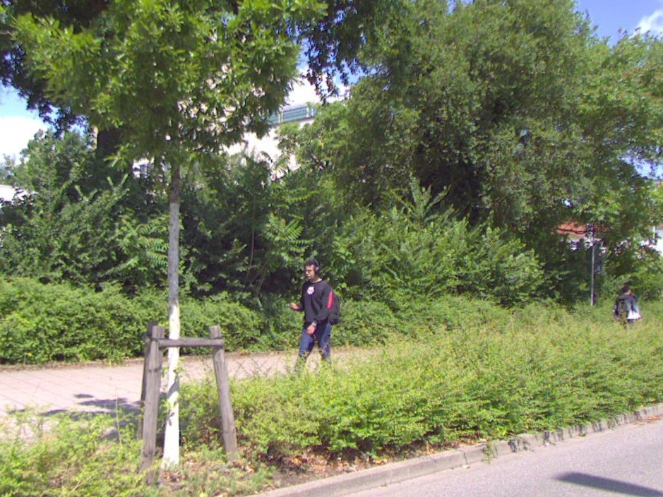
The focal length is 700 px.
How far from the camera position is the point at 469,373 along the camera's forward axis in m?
7.36

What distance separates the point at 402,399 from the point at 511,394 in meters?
1.79

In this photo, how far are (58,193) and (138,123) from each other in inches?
371

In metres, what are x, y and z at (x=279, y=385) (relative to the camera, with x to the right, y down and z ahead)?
(-0.49, 1.25, 6.56)

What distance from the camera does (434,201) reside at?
24.1 meters

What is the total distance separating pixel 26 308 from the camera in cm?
1011

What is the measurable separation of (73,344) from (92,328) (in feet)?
1.21

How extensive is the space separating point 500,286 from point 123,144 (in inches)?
648

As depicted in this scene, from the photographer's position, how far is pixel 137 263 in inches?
455

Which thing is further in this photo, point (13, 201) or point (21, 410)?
point (13, 201)

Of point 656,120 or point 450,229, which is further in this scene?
point 656,120

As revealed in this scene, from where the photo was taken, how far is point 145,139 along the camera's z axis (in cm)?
511

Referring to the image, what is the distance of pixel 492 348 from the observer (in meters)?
8.34

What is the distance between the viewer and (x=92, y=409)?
726 centimetres

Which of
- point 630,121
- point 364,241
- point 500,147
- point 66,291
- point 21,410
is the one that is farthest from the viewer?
point 630,121

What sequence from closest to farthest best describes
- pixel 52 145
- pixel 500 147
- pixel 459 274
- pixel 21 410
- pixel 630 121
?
pixel 21 410 → pixel 52 145 → pixel 459 274 → pixel 500 147 → pixel 630 121

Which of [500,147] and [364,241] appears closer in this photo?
[364,241]

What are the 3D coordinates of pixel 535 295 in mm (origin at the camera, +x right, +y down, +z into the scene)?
(6727, 1555, 24632)

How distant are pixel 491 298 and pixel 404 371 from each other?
47.5 ft

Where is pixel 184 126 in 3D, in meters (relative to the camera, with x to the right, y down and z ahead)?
(-1.07, -0.85, 5.07)

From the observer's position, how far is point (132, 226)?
11.9m

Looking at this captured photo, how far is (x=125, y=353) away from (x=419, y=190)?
40.0ft

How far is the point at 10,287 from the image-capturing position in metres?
10.4
